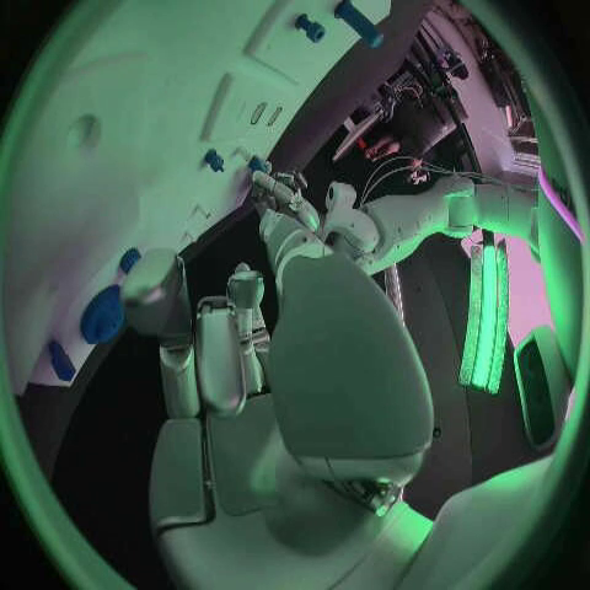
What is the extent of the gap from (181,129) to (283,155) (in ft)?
0.954

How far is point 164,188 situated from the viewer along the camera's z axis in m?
0.106

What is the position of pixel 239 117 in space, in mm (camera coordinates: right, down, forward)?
(-48, -132, 115)

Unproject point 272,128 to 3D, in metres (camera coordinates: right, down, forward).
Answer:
(-0.025, -0.180, 0.180)

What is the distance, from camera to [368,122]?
1027 millimetres

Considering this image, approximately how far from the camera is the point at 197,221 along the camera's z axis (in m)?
0.213

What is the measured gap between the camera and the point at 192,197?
6.20 inches

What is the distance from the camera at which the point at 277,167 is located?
350 millimetres

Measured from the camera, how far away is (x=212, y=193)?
0.637 ft

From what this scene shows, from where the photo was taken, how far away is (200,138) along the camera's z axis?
10.2cm

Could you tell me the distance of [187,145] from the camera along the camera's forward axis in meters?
0.096

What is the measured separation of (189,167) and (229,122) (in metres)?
0.049

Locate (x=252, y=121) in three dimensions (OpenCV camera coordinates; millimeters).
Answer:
(-40, -146, 134)

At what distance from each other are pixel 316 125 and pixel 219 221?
11.43 inches

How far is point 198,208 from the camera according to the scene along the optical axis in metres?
0.188

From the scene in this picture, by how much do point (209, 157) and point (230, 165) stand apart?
0.185 feet
